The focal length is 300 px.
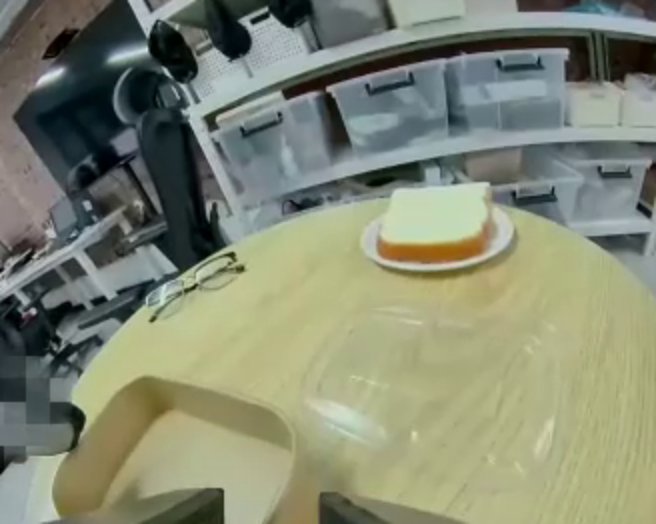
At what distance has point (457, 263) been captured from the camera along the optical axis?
0.852 ft

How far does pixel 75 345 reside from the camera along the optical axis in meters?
2.04

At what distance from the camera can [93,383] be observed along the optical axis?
0.28 metres

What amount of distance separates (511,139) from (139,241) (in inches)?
61.23

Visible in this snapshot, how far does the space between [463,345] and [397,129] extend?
117.2 cm

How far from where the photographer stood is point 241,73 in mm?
1137

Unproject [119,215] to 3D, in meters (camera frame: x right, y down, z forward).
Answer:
(-1.541, -0.436, 2.020)

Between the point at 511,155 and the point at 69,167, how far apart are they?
7.864ft

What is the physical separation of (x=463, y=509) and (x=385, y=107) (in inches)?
49.74

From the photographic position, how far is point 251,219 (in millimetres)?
1453

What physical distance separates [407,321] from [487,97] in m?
1.22

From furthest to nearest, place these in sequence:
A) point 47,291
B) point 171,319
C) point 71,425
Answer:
point 47,291 > point 171,319 > point 71,425

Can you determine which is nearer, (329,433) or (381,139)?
(329,433)

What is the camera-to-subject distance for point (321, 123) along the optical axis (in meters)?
1.18

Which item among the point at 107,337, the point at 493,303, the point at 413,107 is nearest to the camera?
the point at 493,303

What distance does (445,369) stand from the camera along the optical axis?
0.18m

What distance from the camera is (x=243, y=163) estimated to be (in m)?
1.25

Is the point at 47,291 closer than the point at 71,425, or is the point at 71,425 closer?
the point at 71,425

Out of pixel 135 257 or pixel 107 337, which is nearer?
pixel 107 337

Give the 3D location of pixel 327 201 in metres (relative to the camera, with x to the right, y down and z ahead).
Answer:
(-0.002, -0.271, 1.395)

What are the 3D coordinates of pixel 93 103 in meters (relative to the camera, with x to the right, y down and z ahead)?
(-1.218, -0.970, 1.369)

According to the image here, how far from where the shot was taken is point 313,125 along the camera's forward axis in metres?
1.17

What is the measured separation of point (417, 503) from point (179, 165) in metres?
0.92
